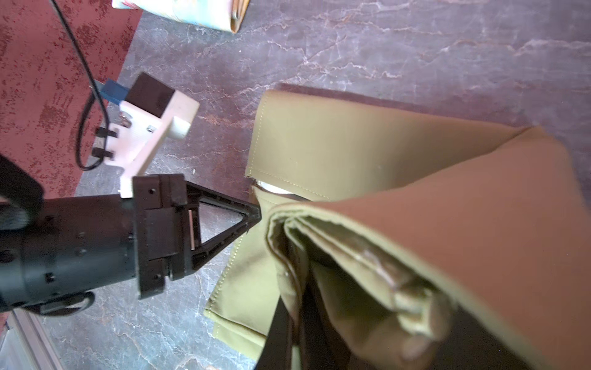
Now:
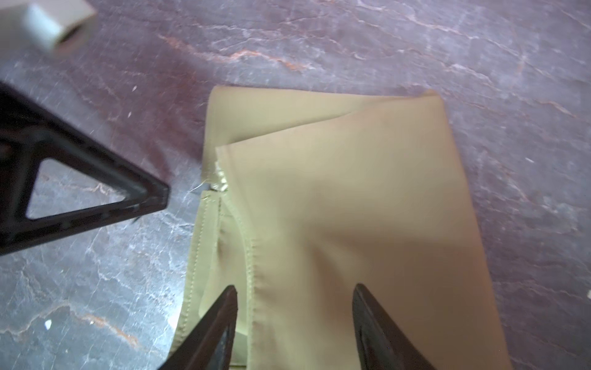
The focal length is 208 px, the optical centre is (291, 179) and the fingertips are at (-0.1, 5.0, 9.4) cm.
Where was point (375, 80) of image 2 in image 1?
[417, 98]
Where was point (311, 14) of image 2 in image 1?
[327, 43]
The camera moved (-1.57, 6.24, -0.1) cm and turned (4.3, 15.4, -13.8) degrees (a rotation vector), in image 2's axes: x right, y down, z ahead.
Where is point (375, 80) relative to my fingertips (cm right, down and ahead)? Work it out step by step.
Same point in image 1: (417, 98)
Lens distortion: small
Corrected for the turn = (417, 98) rotated by (-4.3, -15.4, 13.8) degrees = (360, 145)
Shift in y = 145 − 80 = 65 px
Pixels from centre = 145 − 179 = -34 px
Depth = (focal length × move down − pixels from centre × move ahead) / shift = (208 × 6.24 − (-34) × (-0.1)) / 65 = (1297.92 − 3.4) / 65 = 1294.52 / 65 = 19.9 cm
Right of the camera ≈ 8.1 cm
Down from the camera ≈ -8.8 cm
Offset = (right, down, depth) − fingertips = (8.1, -8.8, 19.9) − (-0.1, 5.0, 9.4) = (8.2, -13.8, 10.5) cm
Between the fingers? no
